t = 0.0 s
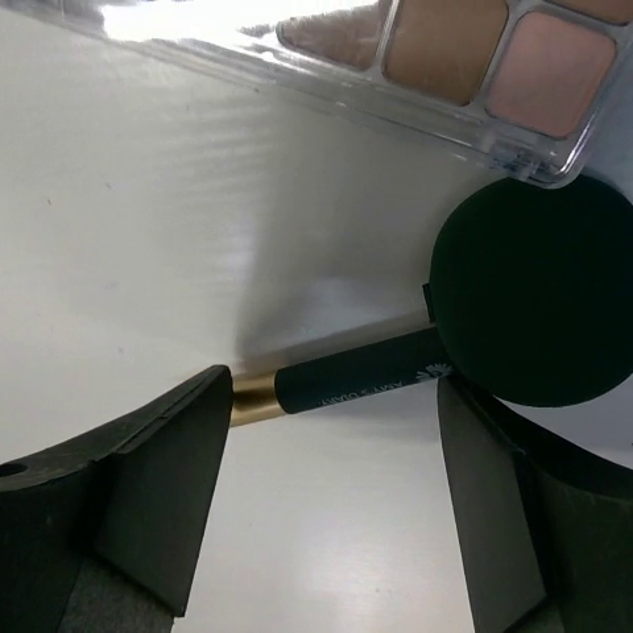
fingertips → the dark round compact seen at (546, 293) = 64 millimetres.
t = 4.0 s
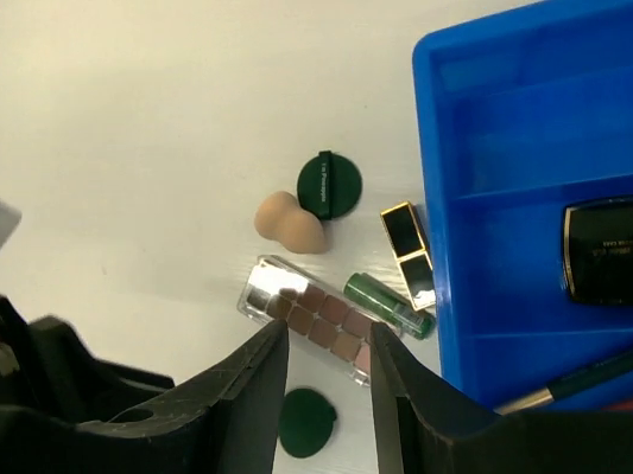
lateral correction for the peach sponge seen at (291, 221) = Left.
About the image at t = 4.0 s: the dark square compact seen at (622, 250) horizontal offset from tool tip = 170 millimetres right.
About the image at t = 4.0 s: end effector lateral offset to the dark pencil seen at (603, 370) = 164 millimetres right.
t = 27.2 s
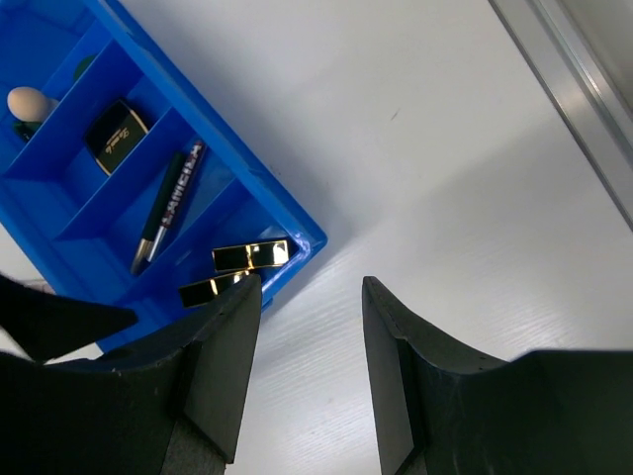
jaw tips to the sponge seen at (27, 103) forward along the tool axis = 243 millimetres.
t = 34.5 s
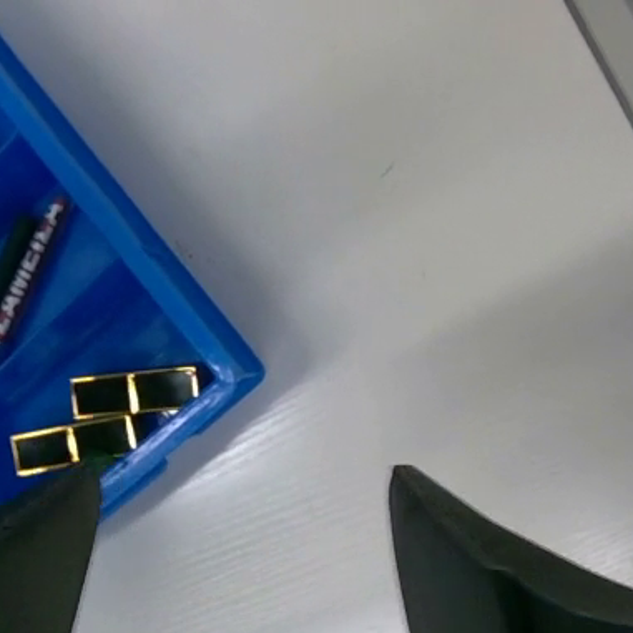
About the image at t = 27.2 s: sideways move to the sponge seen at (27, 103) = 276 millimetres left.
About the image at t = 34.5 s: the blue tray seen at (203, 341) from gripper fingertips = 143 millimetres.
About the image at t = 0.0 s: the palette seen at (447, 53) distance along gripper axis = 17 millimetres.
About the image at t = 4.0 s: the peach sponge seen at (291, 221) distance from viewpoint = 343 millimetres.
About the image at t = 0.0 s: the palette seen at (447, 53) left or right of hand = Right.
